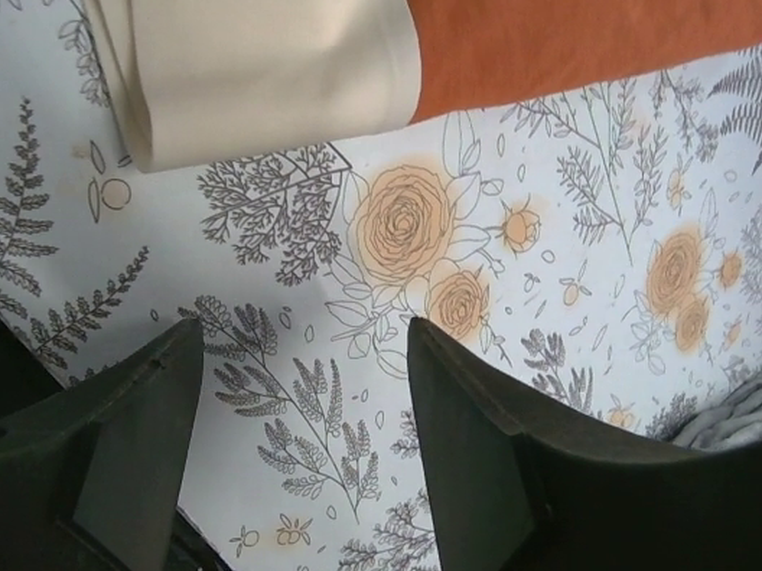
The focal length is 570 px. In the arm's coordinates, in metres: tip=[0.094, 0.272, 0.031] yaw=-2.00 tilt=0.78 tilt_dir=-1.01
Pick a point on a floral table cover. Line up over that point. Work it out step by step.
Floral table cover: at (583, 231)
Where the gripper would land: (271, 310)
Offset right in the picture ≈ 0.141 m
Offset up in the picture ≈ 0.011 m
Picture right, in the arm's axes = (cos(yaw), sin(yaw)) = (cos(-2.00), sin(-2.00)) = (-0.416, -0.909)
Picture up, in the arm's axes = (-sin(yaw), cos(yaw)) = (0.909, -0.416)
Move = offset right × picture right + offset up × picture up = 0.141 × (-0.416, -0.909) + 0.011 × (0.909, -0.416) = (-0.049, -0.133) m
Target = tip + move = (0.094, 0.272) + (-0.049, -0.133) = (0.045, 0.139) m
Length of the move = √((-0.049)² + (-0.133)²) = 0.142 m
Lined up before the move (within 0.02 m)? 0.142 ≥ 0.02, so no
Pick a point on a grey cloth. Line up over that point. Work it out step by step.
Grey cloth: at (736, 423)
Where the gripper would land: (271, 310)
Offset right in the picture ≈ 0.283 m
Offset up in the picture ≈ -0.110 m
Picture right, in the arm's axes = (cos(yaw), sin(yaw)) = (cos(-2.00), sin(-2.00)) = (-0.416, -0.909)
Picture up, in the arm's axes = (-sin(yaw), cos(yaw)) = (0.909, -0.416)
Move = offset right × picture right + offset up × picture up = 0.283 × (-0.416, -0.909) + (-0.110) × (0.909, -0.416) = (-0.218, -0.211) m
Target = tip + move = (0.094, 0.272) + (-0.218, -0.211) = (-0.124, 0.061) m
Length of the move = √((-0.218)² + (-0.211)²) = 0.303 m
Lined up before the move (within 0.02 m)? 0.303 ≥ 0.02, so no
